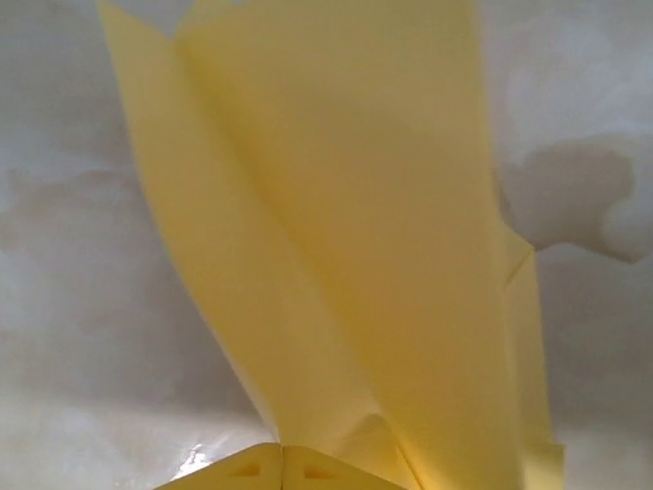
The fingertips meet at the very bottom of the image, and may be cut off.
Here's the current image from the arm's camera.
What forward advance puts the fingertips level with the paper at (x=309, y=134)?

5.0 cm.

Operator question: how far should I jog the arm left/right and up/down to center on the paper?

0.6 cm right, 5.3 cm up.

